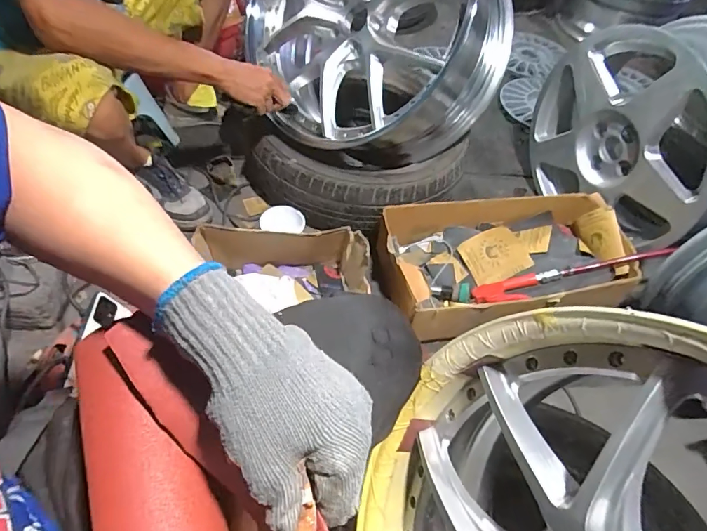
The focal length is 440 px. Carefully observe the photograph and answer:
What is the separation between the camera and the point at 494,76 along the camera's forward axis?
35.97 inches

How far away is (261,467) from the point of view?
9.11 inches

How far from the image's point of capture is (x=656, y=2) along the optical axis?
148.7 cm

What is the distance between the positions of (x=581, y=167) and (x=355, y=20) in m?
0.58

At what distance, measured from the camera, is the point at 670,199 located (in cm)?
81.7

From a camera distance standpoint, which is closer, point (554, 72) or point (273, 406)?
point (273, 406)

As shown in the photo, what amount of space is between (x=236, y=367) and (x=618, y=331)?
27.9 centimetres

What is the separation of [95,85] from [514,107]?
1140 mm

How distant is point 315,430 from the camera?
0.23 meters

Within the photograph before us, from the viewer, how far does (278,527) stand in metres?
0.24

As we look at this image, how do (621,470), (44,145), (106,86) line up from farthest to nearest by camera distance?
(106,86) → (621,470) → (44,145)

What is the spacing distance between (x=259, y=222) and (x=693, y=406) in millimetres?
907

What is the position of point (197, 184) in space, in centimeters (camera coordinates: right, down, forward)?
(-37.2, -19.3, 105.1)

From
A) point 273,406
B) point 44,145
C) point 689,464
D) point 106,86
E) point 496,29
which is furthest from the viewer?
point 496,29

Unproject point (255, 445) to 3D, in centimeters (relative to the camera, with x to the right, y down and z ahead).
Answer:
(-5.1, 9.4, 23.1)

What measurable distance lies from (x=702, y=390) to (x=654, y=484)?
1.276ft

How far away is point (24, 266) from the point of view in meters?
0.78

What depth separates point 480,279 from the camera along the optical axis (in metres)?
0.92

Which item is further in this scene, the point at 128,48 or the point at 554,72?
the point at 554,72

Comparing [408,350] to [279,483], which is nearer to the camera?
[279,483]

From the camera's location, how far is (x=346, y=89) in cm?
116.2

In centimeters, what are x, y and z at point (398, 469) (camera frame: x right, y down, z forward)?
(5.2, 23.7, 51.3)

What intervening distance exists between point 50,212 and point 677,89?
91.3 centimetres
